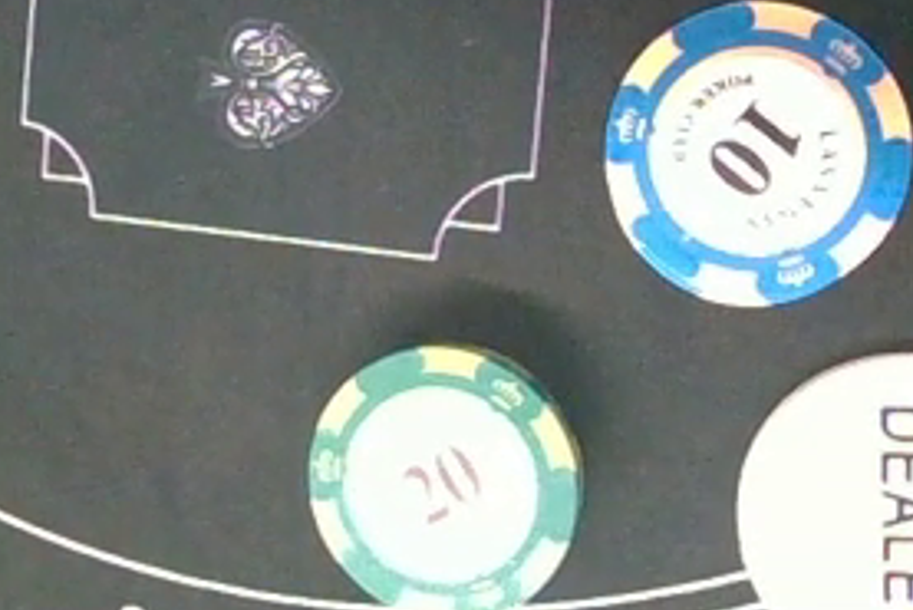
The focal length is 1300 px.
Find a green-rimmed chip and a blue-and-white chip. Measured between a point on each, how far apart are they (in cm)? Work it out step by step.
Green-rimmed chip: pixel (443, 463), depth ≈ 18.5 cm
Blue-and-white chip: pixel (759, 123), depth ≈ 17.2 cm
Offset in the image plane ≈ 6.4 cm
Depth offset = 18.5 - 17.2 = 1.3 cm
Distance = sqrt(offset in the image plane^2 + depth offset^2) = sqrt(6.4^2 + 1.3^2) = 6.5 cm
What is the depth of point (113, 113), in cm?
21.2
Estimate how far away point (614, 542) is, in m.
0.192
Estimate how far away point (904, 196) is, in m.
0.168
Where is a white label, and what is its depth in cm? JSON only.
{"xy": [891, 469], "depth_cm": 17.9}
